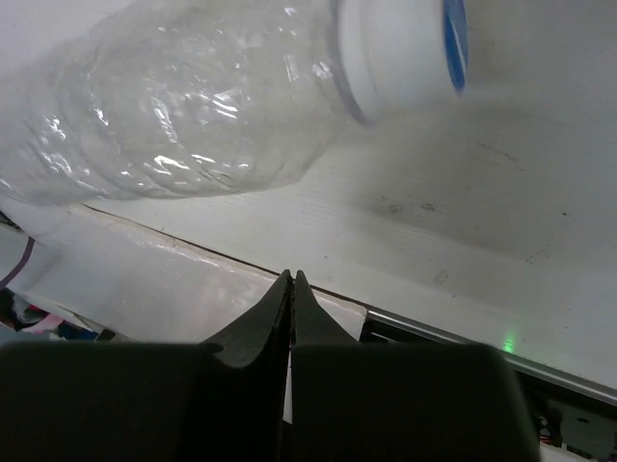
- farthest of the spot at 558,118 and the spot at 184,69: the spot at 184,69
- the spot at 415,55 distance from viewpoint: 10.6 centimeters
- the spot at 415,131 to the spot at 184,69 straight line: 9.3 centimeters
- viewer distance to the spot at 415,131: 14.0 centimeters
